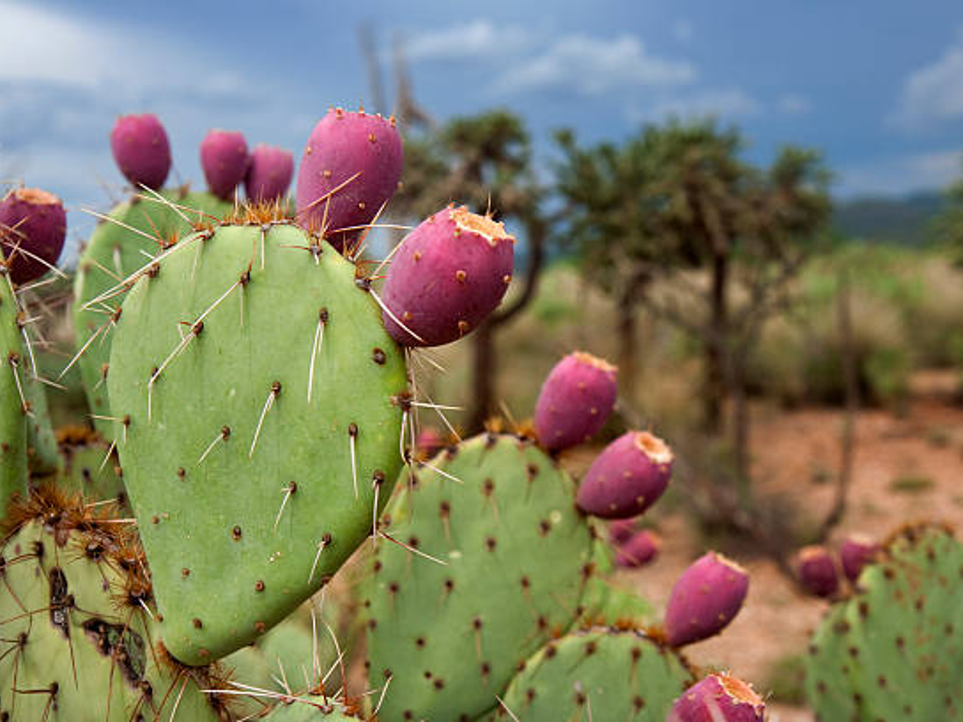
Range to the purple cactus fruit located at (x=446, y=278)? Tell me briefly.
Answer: Roughly 51 cm.
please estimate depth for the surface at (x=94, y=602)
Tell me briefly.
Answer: Roughly 54 cm.
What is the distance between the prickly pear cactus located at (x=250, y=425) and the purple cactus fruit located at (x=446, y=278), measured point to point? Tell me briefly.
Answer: Just about 10 cm.
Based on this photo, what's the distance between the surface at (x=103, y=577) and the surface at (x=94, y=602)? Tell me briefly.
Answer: Around 1 cm, point to point.
